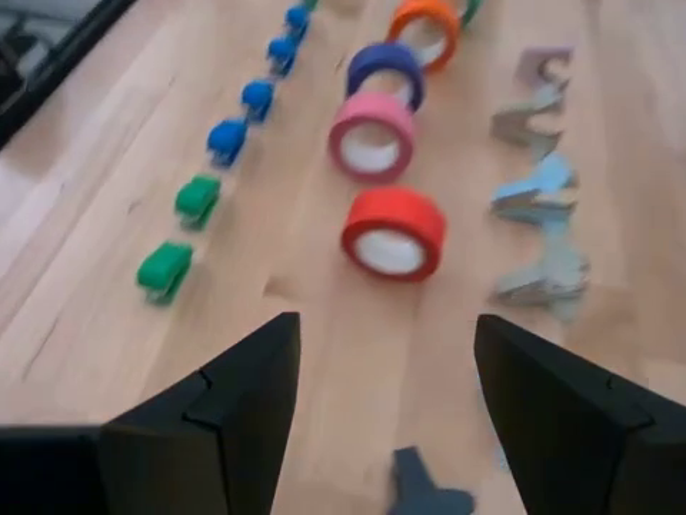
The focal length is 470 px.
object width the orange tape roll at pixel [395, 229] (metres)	0.056
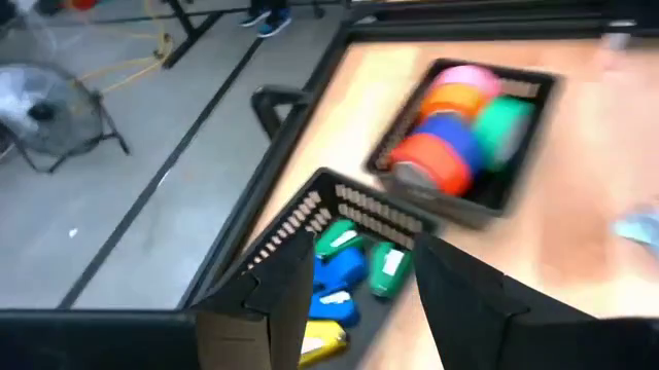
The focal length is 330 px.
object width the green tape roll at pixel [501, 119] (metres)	0.037
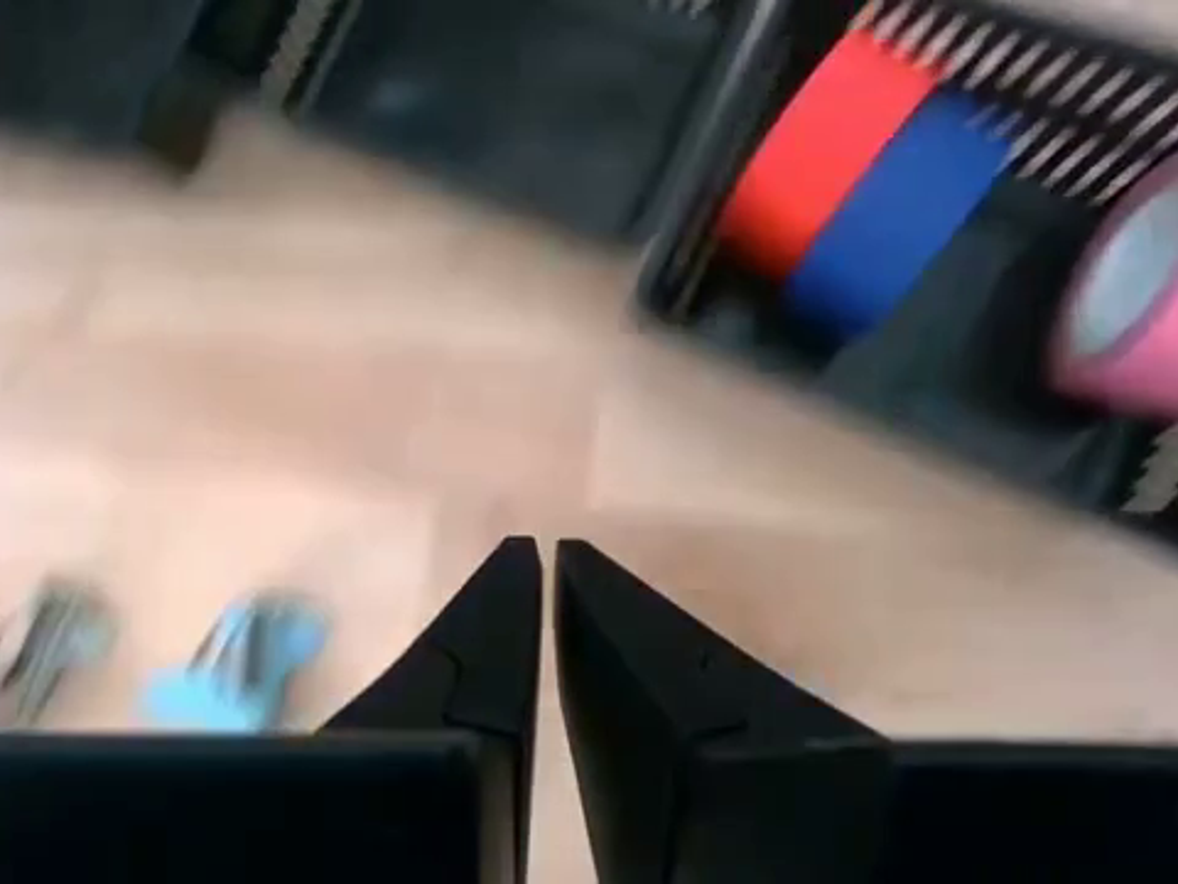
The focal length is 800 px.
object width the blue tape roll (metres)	0.027
